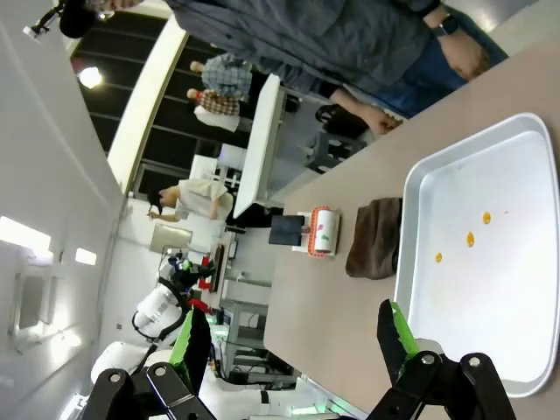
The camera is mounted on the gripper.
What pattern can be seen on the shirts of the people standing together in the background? A plaid or checked pattern.
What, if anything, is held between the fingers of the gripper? The gripper is not holding anything.
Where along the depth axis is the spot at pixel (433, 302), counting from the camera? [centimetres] approx. 45.0 centimetres
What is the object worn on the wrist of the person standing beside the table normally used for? It is normally used for telling the time.
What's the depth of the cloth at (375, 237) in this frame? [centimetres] approx. 62.2 centimetres
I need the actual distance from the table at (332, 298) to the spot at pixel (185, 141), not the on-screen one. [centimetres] approx. 572.7 centimetres
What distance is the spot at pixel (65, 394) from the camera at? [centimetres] approx. 309.6 centimetres
